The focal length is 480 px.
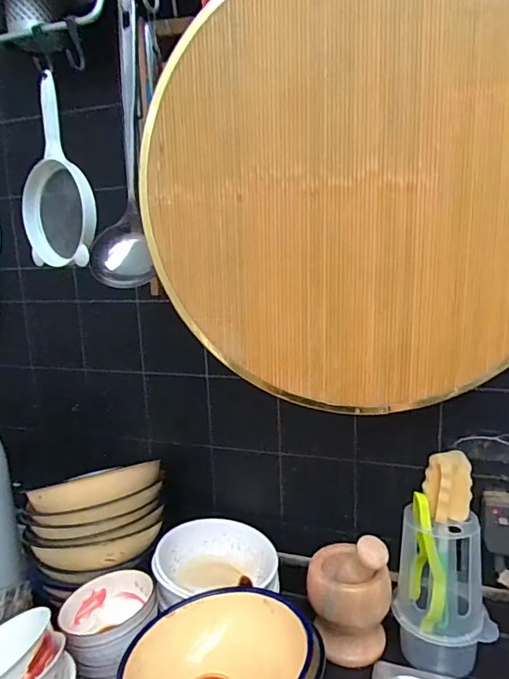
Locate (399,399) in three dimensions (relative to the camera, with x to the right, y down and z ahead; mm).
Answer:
(156, 65, 522)

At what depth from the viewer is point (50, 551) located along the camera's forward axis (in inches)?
25.03

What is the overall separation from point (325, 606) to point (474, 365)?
1.124 ft

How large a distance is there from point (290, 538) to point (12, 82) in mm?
798

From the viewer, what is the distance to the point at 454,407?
63.3 centimetres

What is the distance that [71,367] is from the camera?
2.692ft

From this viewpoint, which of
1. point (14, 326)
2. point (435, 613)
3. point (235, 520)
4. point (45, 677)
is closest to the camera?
point (45, 677)

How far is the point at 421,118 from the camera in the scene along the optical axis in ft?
1.52

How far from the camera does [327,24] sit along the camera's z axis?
457 mm

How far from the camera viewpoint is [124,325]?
78.8 cm

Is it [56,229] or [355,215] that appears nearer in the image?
[355,215]

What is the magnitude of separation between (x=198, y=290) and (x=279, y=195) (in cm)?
12.8

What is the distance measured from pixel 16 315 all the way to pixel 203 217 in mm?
494

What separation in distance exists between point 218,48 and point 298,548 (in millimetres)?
647

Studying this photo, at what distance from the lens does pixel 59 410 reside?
2.665ft

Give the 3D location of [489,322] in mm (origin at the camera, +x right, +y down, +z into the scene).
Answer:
(241, -17, 496)

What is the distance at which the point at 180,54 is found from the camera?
18.75 inches

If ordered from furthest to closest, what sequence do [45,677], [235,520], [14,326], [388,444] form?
[14,326], [235,520], [388,444], [45,677]

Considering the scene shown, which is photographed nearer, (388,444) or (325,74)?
(325,74)

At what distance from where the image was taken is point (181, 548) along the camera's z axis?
2.285ft

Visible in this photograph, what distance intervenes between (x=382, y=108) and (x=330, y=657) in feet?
2.07

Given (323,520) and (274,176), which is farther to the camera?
(323,520)

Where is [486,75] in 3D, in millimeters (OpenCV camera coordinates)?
(218, -248, 455)
